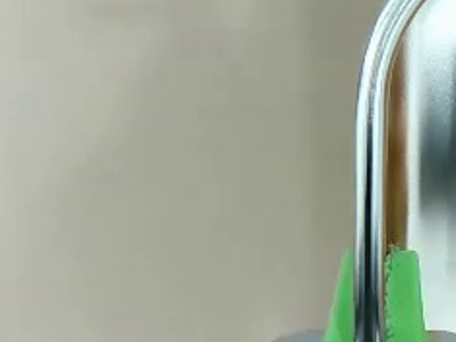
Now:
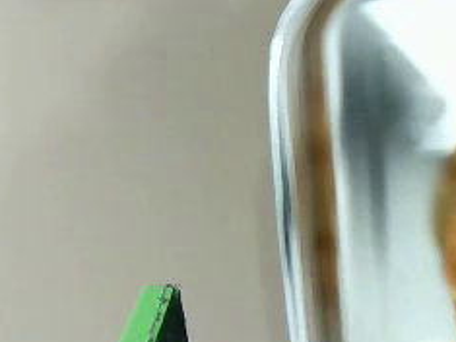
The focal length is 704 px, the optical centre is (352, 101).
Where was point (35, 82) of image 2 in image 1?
[138, 89]
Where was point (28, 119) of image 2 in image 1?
[131, 117]
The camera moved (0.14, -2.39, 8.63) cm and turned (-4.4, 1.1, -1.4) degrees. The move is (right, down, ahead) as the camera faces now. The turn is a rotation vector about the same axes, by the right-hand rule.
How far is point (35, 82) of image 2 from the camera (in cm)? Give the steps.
In image 1: (138, 89)
Lens distortion: too large to triangulate
Estimated depth: about 20.5 cm
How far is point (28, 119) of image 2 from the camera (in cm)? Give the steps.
In image 1: (131, 117)
Lens distortion: too large to triangulate
Estimated depth: about 20.8 cm
